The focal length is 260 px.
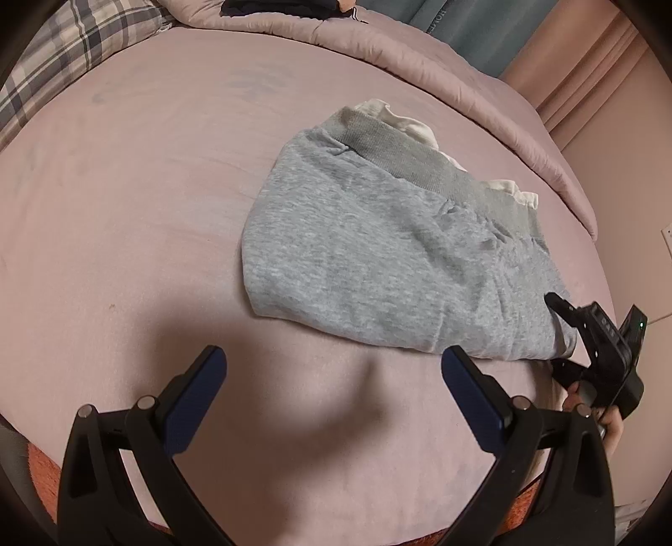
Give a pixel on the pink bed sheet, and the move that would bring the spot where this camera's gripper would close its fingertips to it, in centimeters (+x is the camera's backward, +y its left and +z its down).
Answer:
(147, 189), offset (-2.7, 15.2, -10.4)

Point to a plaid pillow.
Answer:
[63, 63]

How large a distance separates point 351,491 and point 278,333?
11.6 centimetres

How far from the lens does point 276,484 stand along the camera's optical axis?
11.1 centimetres

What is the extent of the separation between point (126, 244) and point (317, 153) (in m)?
0.167

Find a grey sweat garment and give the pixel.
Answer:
[378,261]

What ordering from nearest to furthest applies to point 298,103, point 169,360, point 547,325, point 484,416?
point 484,416 < point 169,360 < point 547,325 < point 298,103

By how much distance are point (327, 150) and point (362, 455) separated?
9.14 inches

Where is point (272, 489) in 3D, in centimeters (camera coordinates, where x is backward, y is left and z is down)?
(-10.8, 3.8, 12.5)

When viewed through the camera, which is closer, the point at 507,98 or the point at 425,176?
the point at 425,176

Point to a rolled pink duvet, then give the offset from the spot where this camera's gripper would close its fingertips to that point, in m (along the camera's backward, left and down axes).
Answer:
[420,63], offset (-0.285, -0.189, -0.515)

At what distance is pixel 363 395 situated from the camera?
152mm

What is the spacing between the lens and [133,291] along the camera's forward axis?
0.419ft

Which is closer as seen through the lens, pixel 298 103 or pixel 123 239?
pixel 123 239

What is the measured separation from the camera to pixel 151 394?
0.356 ft

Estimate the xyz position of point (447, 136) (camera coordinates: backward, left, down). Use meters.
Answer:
(-0.382, -0.197, -0.247)

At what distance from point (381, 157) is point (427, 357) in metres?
0.170

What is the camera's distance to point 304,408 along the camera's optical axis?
138mm

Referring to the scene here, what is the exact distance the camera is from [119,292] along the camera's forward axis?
0.404 ft

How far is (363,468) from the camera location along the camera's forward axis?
0.131 m

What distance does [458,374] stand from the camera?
9.4cm
